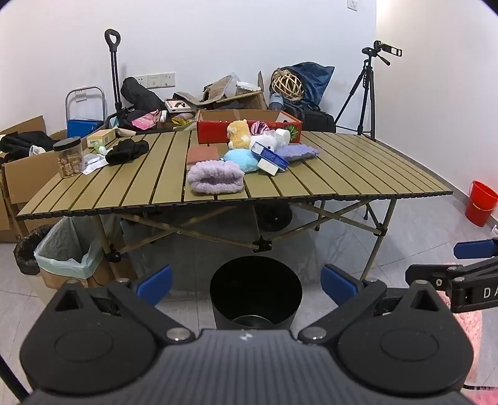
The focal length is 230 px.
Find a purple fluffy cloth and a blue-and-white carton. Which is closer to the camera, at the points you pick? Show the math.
Purple fluffy cloth: at (215, 178), depth: about 41.3 cm
Blue-and-white carton: at (270, 157), depth: about 48.8 cm
Depths: 41.3 < 48.8
Closer to the camera: purple fluffy cloth
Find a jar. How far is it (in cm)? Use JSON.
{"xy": [69, 157], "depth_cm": 47.1}
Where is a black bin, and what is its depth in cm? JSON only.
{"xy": [255, 291], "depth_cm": 65.7}
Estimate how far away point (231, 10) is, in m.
1.014
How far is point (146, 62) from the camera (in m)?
1.098
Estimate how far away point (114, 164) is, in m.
0.549
